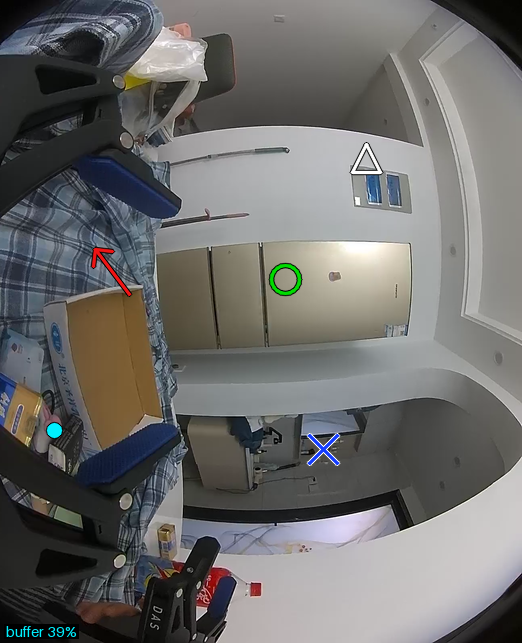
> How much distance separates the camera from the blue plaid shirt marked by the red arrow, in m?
0.28 m
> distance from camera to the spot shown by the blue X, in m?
2.07 m
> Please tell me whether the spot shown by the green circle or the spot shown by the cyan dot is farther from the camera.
the spot shown by the green circle
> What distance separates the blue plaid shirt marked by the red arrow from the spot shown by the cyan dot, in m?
0.24 m
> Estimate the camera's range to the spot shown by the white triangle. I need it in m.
1.41 m
